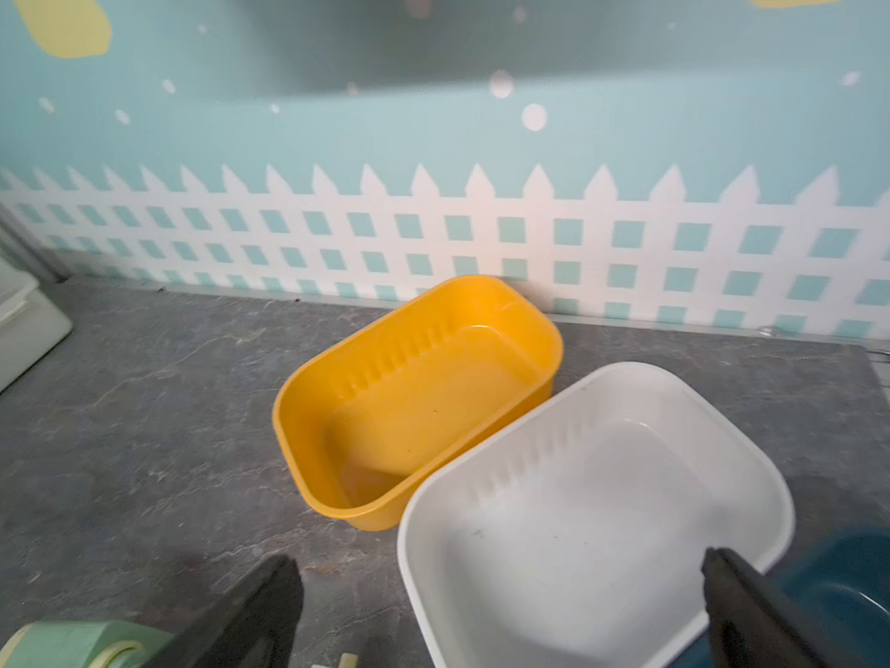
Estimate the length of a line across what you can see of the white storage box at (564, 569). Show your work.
Real size ≈ 24.9 cm
Edges: (431, 655), (756, 447)
Apparent size = √((756 − 431)² + (655 − 447)²) = 386 px
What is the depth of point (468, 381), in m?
0.44
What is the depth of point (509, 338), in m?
0.46
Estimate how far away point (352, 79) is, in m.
0.38
